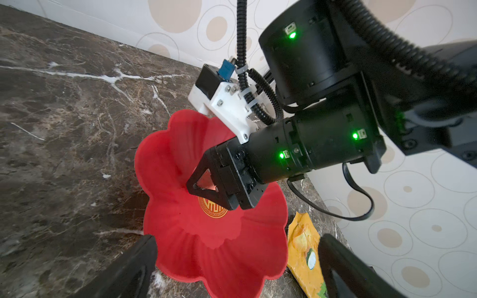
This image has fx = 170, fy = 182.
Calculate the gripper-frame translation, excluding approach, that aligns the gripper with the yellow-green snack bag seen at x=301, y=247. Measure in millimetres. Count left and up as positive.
-129, -222
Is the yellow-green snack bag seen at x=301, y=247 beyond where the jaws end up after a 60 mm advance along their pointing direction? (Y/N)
Y
